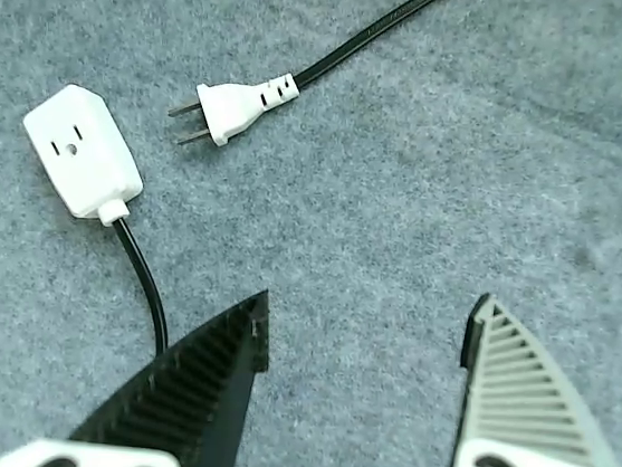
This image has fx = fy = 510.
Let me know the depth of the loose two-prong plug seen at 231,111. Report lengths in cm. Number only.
18.7
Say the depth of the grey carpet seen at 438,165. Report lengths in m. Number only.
0.188
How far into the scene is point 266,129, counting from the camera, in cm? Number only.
19.4
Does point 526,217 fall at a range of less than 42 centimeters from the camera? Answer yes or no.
Yes.
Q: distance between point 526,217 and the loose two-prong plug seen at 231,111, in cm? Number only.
11.3
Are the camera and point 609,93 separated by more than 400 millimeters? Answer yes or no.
No.
